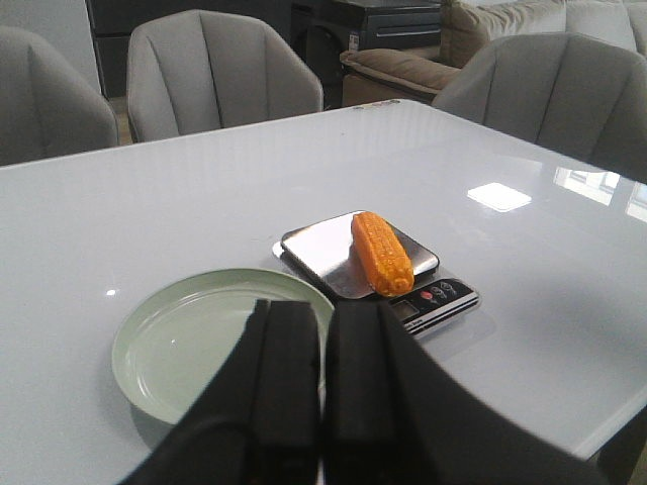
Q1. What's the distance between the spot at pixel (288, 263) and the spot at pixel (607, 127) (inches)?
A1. 33.7 in

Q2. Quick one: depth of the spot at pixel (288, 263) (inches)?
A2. 21.1 in

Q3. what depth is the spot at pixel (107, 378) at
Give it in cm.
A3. 42.5 cm

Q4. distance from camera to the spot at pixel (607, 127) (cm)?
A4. 105.6 cm

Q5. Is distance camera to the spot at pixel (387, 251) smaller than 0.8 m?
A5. yes

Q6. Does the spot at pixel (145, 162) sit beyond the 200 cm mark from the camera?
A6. no

